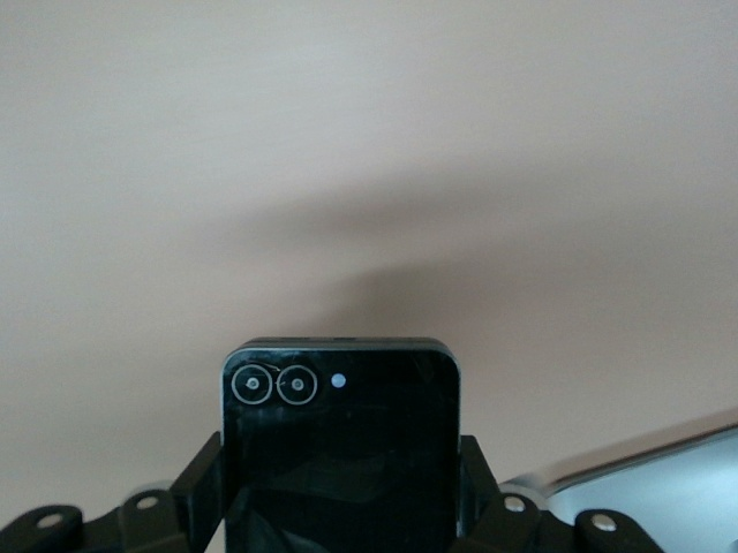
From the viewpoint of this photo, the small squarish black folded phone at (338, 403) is 0.13 meters away.
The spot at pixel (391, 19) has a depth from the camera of 0.25 meters.
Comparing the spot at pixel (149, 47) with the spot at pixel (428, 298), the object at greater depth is the spot at pixel (428, 298).
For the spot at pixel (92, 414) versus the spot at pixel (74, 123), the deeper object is the spot at pixel (92, 414).
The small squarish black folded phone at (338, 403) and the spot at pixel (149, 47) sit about 0.23 meters from each other.
